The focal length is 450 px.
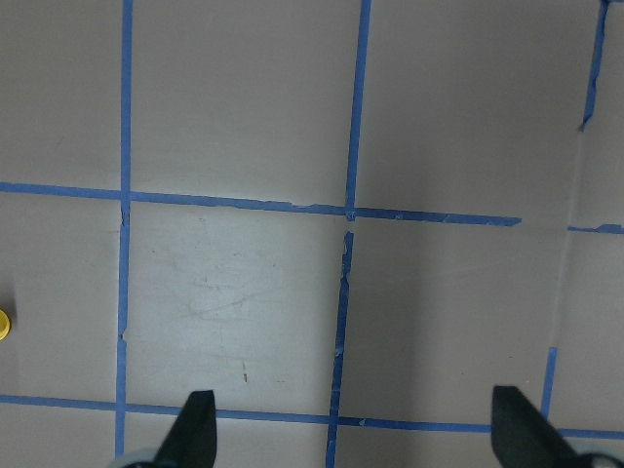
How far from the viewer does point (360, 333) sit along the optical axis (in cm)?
50.6

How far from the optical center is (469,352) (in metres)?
0.509

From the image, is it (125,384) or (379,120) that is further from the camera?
(125,384)

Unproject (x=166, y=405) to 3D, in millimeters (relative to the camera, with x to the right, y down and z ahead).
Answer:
(-169, 192, 513)

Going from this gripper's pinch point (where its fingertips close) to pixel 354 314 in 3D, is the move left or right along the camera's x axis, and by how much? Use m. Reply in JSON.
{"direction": "right", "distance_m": 0.032}

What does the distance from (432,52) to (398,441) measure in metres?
0.432

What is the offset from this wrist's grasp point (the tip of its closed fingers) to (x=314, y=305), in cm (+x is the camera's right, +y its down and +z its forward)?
(-1.3, 2.0, 34.1)

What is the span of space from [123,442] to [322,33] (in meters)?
0.503

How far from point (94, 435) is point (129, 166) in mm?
310

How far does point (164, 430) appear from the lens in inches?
20.36

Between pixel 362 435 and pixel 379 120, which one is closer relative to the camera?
pixel 379 120

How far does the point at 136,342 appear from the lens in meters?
0.504

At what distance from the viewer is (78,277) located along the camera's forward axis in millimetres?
494

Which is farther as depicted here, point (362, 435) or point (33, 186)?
point (362, 435)

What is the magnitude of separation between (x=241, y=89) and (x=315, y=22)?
0.102 meters

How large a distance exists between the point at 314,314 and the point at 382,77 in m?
0.264

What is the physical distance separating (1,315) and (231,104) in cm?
34.0

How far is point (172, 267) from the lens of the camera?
0.494 meters

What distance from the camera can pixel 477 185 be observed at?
1.597ft

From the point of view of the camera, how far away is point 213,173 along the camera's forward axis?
0.482 meters

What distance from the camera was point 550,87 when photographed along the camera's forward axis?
18.70 inches

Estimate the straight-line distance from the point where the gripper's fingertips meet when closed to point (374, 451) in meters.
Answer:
0.415

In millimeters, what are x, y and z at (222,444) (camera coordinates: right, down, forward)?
(-106, 240, 520)

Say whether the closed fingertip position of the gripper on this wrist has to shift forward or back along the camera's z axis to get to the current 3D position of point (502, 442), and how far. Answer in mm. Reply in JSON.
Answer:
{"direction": "back", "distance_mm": 24}

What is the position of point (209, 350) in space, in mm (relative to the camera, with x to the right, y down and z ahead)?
(-118, 128, 506)
